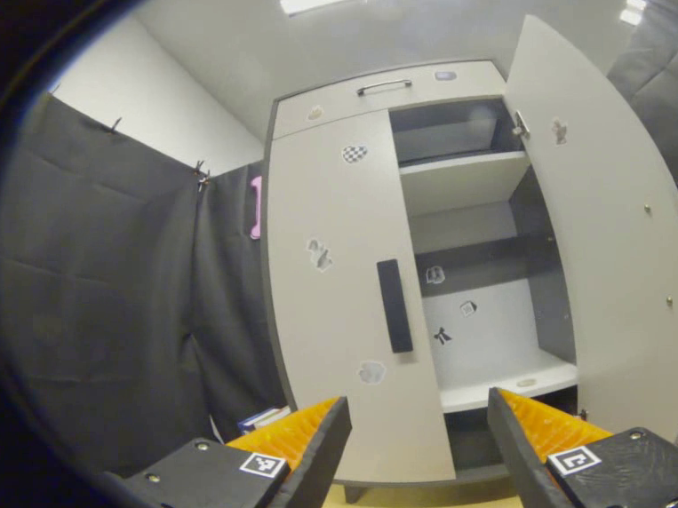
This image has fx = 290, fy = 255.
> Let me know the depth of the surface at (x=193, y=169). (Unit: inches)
About 55.5 in.
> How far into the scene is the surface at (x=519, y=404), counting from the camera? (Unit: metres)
About 0.100 m.
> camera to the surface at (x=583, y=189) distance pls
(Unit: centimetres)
About 24.5 cm.
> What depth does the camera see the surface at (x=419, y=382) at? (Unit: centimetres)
About 38.2 cm.
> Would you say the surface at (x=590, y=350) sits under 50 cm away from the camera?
Yep.
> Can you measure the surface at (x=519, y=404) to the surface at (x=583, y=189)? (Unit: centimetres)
About 31.5 cm.
